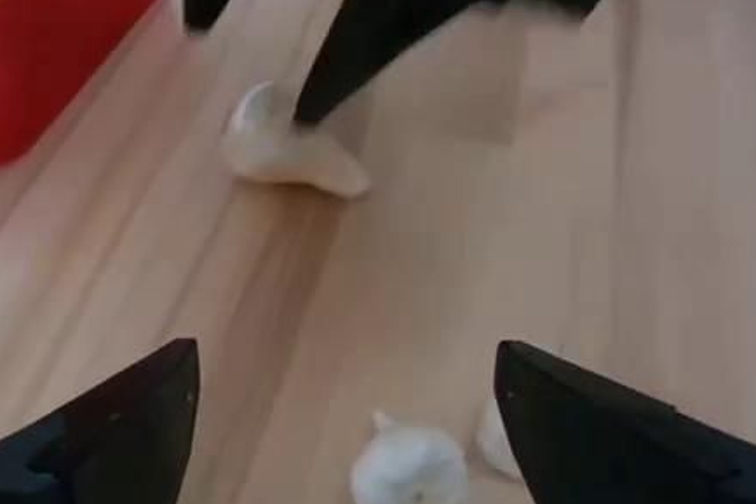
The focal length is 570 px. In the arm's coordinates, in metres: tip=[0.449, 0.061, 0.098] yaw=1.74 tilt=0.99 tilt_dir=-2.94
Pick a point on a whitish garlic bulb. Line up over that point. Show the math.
Whitish garlic bulb: pixel (411, 468)
Going straight down, the gripper lands at: (350, 481)
Gap right in the picture: about 0.019 m
Gap up in the picture: about 0.002 m
Picture right, in the arm's axes = (cos(yaw), sin(yaw)) = (cos(1.74), sin(1.74)) = (-0.168, 0.986)
Picture up, in the arm's axes = (-sin(yaw), cos(yaw)) = (-0.986, -0.168)
Move = gap right * picture right + gap up * picture up = 0.019 * (-0.168, 0.986) + 0.002 * (-0.986, -0.168) = (-0.005, 0.018) m
Goal = tip + move = (0.449, 0.061) + (-0.005, 0.018) = (0.444, 0.079) m
Length of the move = sqrt((-0.005)^2 + 0.018^2) = 0.019 m
Lined up already (within 0.02 m)? 0.019 < 0.02, so yes
